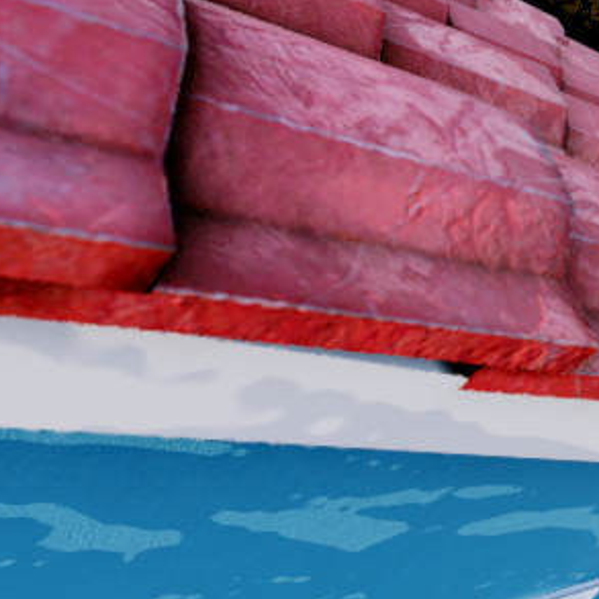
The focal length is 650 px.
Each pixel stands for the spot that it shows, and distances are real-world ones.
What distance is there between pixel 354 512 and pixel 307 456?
33cm

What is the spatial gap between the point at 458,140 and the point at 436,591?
1877mm

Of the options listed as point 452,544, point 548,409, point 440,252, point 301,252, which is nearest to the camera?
point 301,252

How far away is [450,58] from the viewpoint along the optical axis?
1.26m

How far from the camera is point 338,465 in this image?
1366 millimetres

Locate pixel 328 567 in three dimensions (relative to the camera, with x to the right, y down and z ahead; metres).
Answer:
(0.07, 0.72, 1.75)

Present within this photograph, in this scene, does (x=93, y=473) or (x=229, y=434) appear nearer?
(x=229, y=434)

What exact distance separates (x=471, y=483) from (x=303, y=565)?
18.8 inches

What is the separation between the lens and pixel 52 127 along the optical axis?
0.45m

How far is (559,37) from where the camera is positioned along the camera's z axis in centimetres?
331

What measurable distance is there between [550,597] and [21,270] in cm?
275

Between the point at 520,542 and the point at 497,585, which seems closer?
the point at 520,542

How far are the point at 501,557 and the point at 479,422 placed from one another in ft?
5.19

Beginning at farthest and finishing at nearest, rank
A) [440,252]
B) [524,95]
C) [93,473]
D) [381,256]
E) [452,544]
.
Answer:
[452,544] > [524,95] > [93,473] > [440,252] > [381,256]

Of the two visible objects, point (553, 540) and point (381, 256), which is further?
point (553, 540)

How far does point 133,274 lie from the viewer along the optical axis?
1.45 feet

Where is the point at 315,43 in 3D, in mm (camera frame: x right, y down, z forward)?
(16, -278, 717)

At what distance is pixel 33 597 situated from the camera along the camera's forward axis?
4.54ft

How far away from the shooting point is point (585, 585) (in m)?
2.64

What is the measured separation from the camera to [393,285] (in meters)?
0.59

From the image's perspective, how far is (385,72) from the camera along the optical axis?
0.72 metres

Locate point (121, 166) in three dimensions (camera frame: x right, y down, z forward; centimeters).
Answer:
(-13, -10, 46)

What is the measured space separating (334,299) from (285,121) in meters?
0.16
